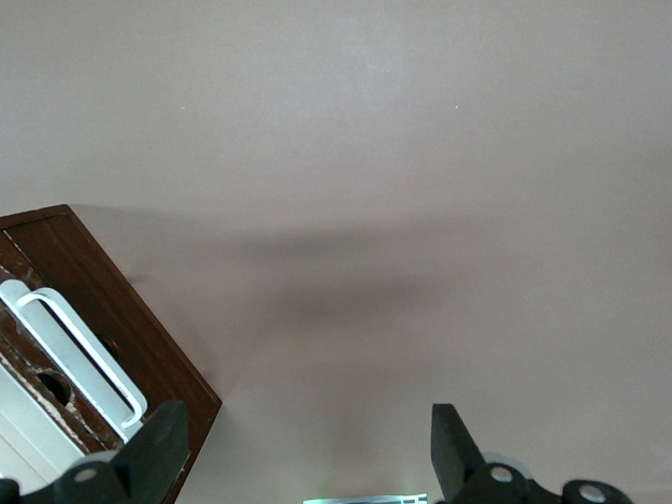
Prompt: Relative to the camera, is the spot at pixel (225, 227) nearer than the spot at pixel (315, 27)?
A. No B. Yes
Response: A. No

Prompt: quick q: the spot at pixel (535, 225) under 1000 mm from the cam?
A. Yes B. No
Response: A. Yes

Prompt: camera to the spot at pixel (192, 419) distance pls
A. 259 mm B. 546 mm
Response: B. 546 mm

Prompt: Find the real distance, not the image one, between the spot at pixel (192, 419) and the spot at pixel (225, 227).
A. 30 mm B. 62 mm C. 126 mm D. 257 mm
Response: D. 257 mm

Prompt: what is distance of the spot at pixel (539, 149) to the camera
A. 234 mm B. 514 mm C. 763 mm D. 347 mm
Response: B. 514 mm

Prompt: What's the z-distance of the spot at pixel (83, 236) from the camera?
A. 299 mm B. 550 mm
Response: B. 550 mm

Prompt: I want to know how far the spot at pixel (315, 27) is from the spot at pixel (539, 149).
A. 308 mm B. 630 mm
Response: A. 308 mm

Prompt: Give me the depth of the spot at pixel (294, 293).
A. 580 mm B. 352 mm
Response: A. 580 mm

